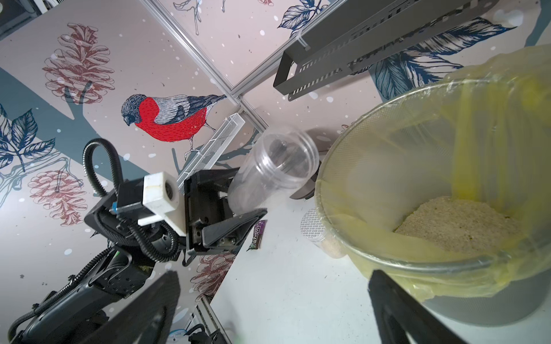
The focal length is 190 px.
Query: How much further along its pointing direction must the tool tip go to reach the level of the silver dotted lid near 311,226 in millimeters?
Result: 321 millimetres.
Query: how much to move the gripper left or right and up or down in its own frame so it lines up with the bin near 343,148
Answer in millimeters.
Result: 127 millimetres right / 40 millimetres down.
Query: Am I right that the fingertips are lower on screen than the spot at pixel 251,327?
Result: No.
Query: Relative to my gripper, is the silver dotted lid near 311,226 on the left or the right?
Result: Right.
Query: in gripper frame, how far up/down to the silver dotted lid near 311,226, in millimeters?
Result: 253 millimetres down.
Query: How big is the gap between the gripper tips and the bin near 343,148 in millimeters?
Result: 308 millimetres.
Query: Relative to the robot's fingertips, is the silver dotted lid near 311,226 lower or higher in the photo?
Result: Higher.
